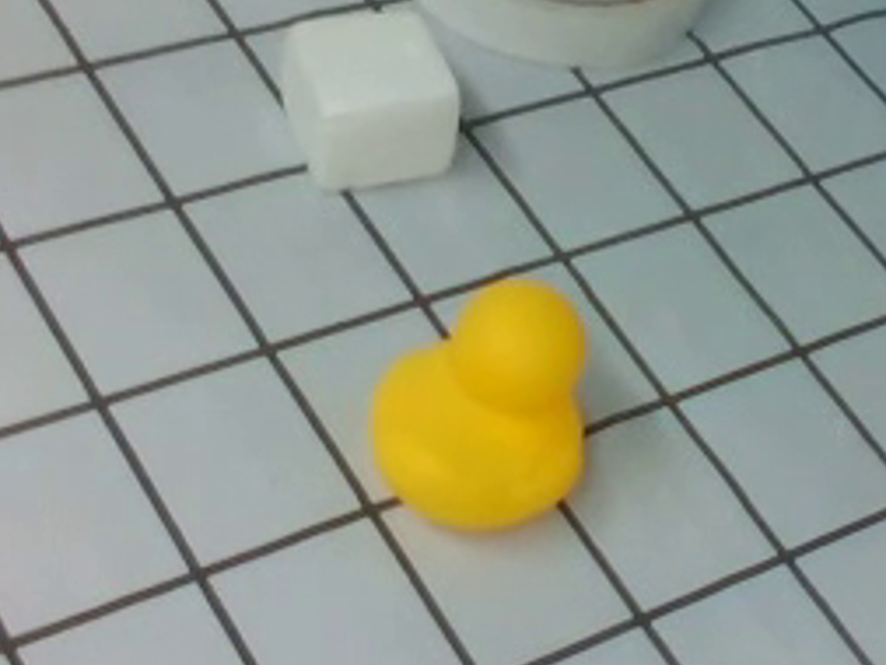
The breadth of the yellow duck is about 0.044m.
